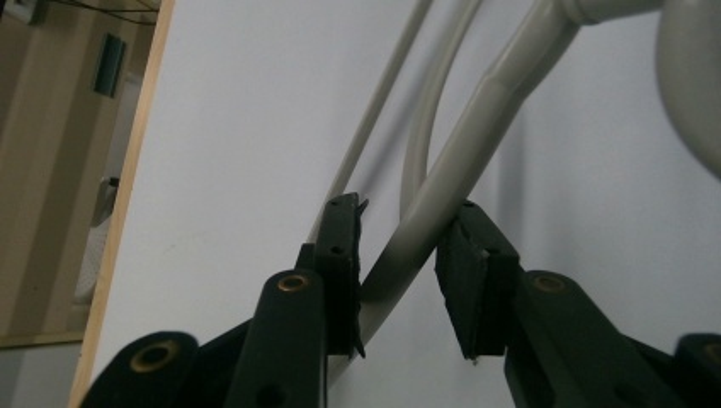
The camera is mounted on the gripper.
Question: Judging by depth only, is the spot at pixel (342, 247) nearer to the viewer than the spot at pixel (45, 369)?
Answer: Yes

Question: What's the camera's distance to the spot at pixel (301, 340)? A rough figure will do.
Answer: 6 centimetres

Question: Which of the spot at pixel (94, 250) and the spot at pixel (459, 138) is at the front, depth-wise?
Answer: The spot at pixel (459, 138)

